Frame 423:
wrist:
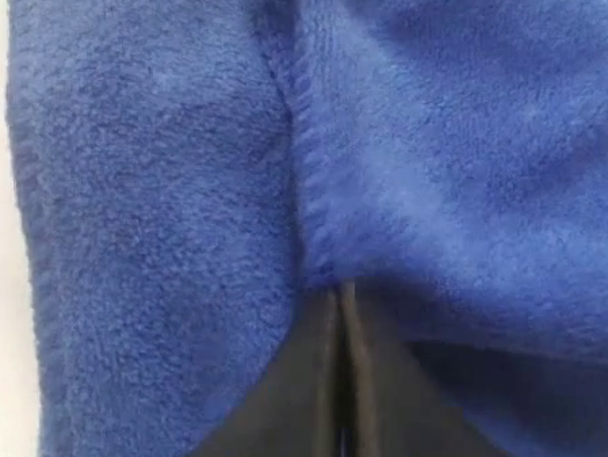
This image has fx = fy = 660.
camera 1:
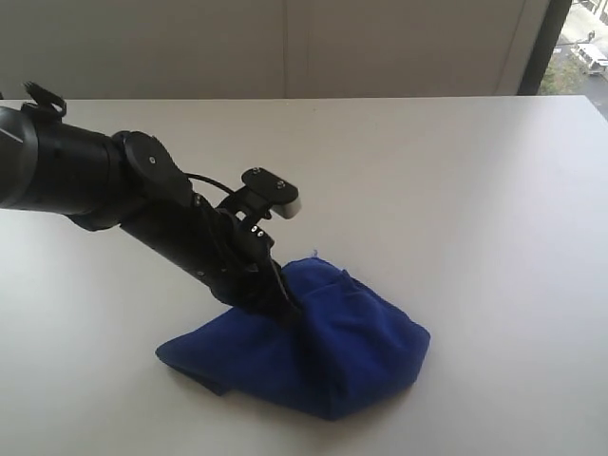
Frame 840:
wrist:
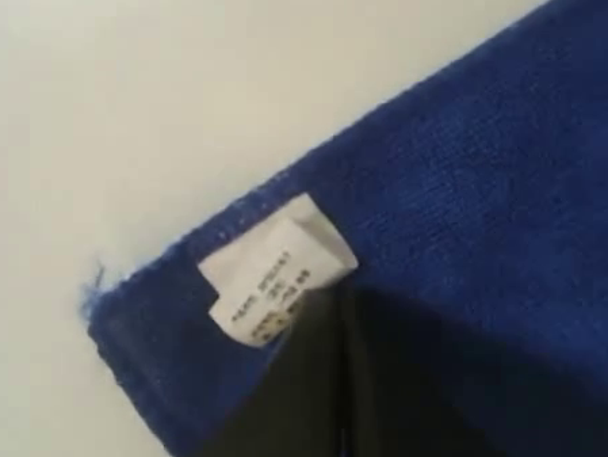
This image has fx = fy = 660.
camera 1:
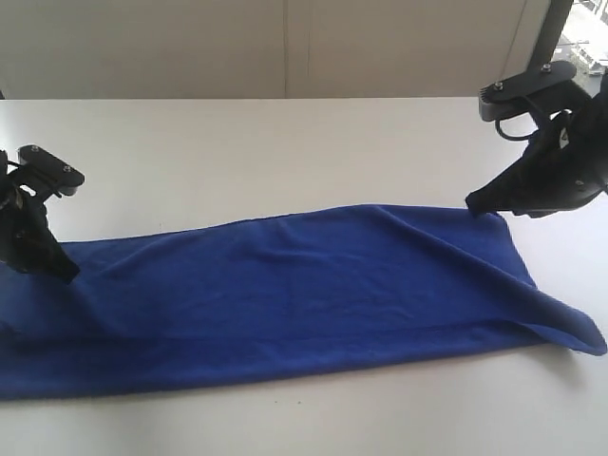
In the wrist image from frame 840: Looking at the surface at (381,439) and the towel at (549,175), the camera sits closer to the surface at (381,439).
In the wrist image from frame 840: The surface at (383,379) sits 8.7 centimeters from the camera.
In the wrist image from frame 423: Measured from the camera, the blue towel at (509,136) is 13.5 centimeters away.
